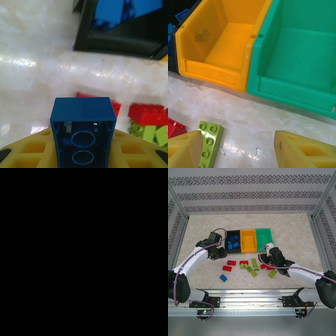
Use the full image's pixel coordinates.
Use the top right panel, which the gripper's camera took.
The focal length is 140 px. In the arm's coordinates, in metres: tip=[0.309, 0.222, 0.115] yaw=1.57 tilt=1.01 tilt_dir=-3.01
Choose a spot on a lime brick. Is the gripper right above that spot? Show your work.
Lime brick: pixel (210, 142)
Where the gripper would land: (254, 152)
Offset right in the picture ≈ -0.055 m
Offset up in the picture ≈ 0.012 m
Picture right, in the arm's axes = (cos(yaw), sin(yaw)) = (cos(1.57), sin(1.57)) = (0.001, 1.000)
Picture up, in the arm's axes = (-sin(yaw), cos(yaw)) = (-1.000, 0.001)
Move = offset right × picture right + offset up × picture up = -0.055 × (0.001, 1.000) + 0.012 × (-1.000, 0.001) = (-0.012, -0.055) m
Goal = tip + move = (0.309, 0.222) + (-0.012, -0.055) = (0.297, 0.167) m
Length of the move = √((-0.012)² + (-0.055)²) = 0.056 m
Lined up (within 0.02 m)? 0.056 ≥ 0.02, so no
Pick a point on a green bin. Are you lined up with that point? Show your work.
Green bin: pixel (300, 52)
Where the gripper would land: (254, 152)
Offset right in the picture ≈ 0.092 m
Offset up in the picture ≈ 0.154 m
Picture right, in the arm's axes = (cos(yaw), sin(yaw)) = (cos(1.57), sin(1.57)) = (0.001, 1.000)
Picture up, in the arm's axes = (-sin(yaw), cos(yaw)) = (-1.000, 0.001)
Move = offset right × picture right + offset up × picture up = 0.092 × (0.001, 1.000) + 0.154 × (-1.000, 0.001) = (-0.154, 0.092) m
Goal = tip + move = (0.309, 0.222) + (-0.154, 0.092) = (0.155, 0.314) m
Length of the move = √((-0.154)² + 0.092²) = 0.179 m
Lined up (within 0.02 m)? 0.179 ≥ 0.02, so no
